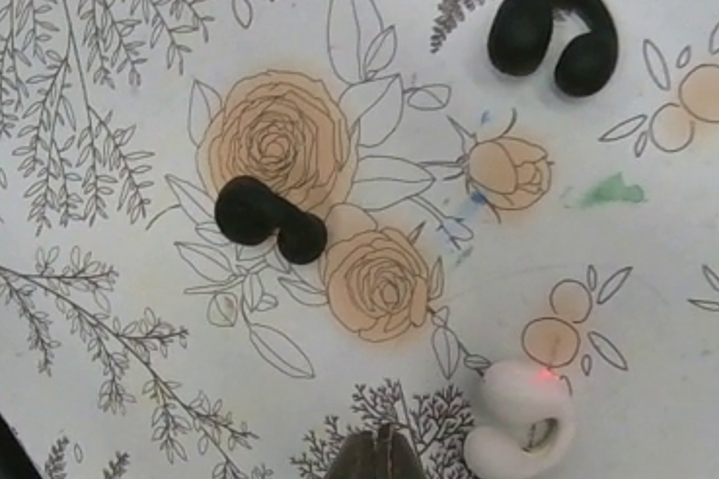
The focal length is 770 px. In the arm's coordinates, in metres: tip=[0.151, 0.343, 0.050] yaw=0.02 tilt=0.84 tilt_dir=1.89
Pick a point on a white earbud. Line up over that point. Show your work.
White earbud: at (525, 394)
Going straight down, the gripper lands at: (425, 422)
Error right in the picture ≈ 0.023 m
Error up in the picture ≈ 0.009 m
Picture right, in the arm's axes = (cos(yaw), sin(yaw)) = (cos(0.02), sin(0.02)) = (1.000, 0.020)
Picture up, in the arm's axes = (-sin(yaw), cos(yaw)) = (-0.020, 1.000)
Move = error right × picture right + error up × picture up = 0.023 × (1.000, 0.020) + 0.009 × (-0.020, 1.000) = (0.023, 0.009) m
Goal = tip + move = (0.151, 0.343) + (0.023, 0.009) = (0.174, 0.352) m
Distance to move = √(0.023² + 0.009²) = 0.025 m
Lined up before the move (within 0.02 m)? 0.025 ≥ 0.02, so no
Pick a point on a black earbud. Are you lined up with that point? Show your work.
Black earbud: at (521, 34)
Going straight down, the gripper lands at: (425, 422)
Error right in the picture ≈ 0.024 m
Error up in the picture ≈ 0.084 m
Picture right, in the arm's axes = (cos(yaw), sin(yaw)) = (cos(0.02), sin(0.02)) = (1.000, 0.020)
Picture up, in the arm's axes = (-sin(yaw), cos(yaw)) = (-0.020, 1.000)
Move = error right × picture right + error up × picture up = 0.024 × (1.000, 0.020) + 0.084 × (-0.020, 1.000) = (0.022, 0.084) m
Goal = tip + move = (0.151, 0.343) + (0.022, 0.084) = (0.173, 0.427) m
Distance to move = √(0.022² + 0.084²) = 0.087 m
Lined up (within 0.02 m)? 0.087 ≥ 0.02, so no
